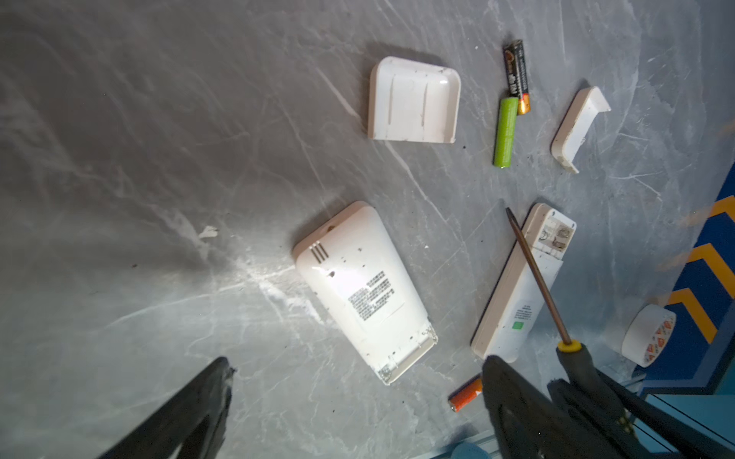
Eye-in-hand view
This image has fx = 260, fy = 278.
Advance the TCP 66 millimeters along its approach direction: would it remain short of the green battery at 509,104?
Yep
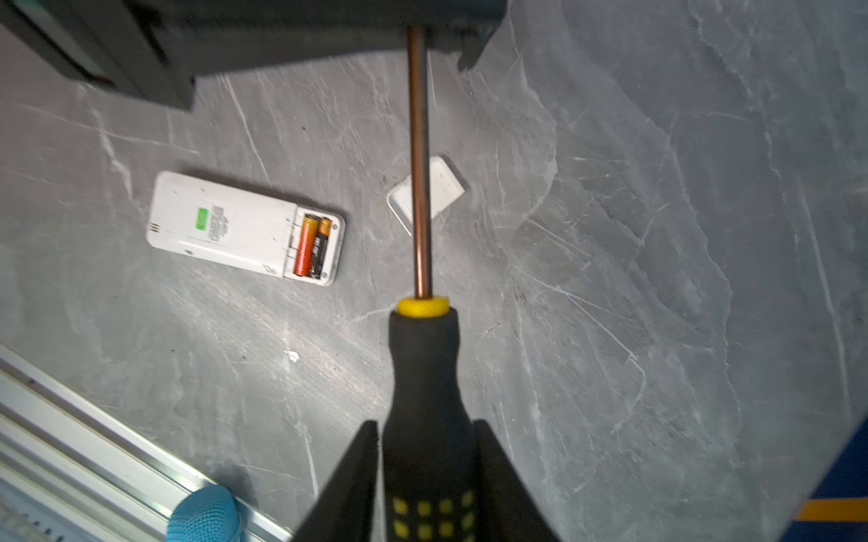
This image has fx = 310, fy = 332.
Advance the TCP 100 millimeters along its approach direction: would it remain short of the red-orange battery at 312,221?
Yep
